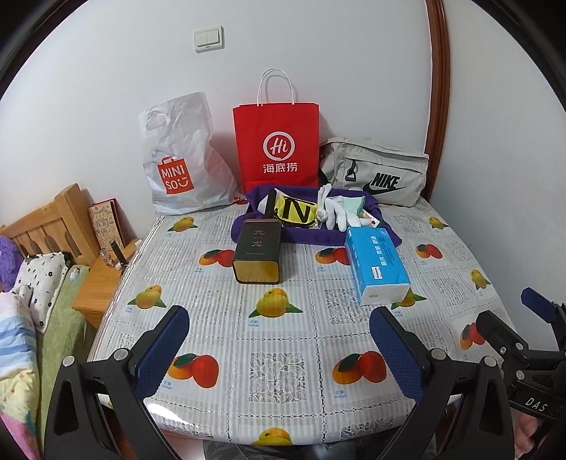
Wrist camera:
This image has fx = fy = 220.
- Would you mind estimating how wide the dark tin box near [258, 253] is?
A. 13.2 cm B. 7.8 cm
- B.
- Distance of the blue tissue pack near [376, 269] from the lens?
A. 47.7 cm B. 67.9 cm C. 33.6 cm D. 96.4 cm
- C.
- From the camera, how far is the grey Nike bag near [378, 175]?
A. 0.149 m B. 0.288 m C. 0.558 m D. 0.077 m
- C.
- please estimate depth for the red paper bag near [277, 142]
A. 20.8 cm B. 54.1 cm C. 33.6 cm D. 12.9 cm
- B.
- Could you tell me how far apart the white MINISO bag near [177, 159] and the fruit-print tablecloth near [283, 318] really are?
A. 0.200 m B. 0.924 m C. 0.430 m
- C.
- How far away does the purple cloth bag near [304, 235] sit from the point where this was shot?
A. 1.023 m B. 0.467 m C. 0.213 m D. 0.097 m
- B.
